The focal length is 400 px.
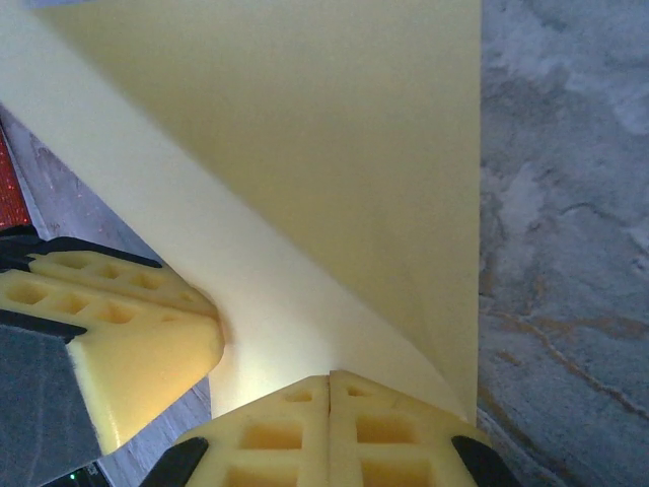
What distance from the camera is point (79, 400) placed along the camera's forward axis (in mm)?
98

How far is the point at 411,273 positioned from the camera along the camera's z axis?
7.3 cm

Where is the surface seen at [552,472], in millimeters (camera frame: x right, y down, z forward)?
(36, 36, 62)

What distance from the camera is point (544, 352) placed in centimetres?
5.9

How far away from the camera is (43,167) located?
0.871 ft

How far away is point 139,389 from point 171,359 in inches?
0.42

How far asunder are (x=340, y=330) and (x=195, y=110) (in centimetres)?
7.0

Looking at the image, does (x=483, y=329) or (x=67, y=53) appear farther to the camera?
(x=67, y=53)

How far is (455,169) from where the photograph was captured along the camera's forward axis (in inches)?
2.48

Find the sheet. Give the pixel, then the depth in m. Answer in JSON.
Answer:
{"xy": [334, 132], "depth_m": 0.077}

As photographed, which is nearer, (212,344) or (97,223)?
(212,344)

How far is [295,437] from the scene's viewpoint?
0.07 meters

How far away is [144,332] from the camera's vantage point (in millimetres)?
105

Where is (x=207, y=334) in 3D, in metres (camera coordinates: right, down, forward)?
(-0.035, 0.027, 0.118)

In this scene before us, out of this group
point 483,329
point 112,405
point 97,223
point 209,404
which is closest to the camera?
point 483,329

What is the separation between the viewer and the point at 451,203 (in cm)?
6.4

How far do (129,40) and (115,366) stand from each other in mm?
98
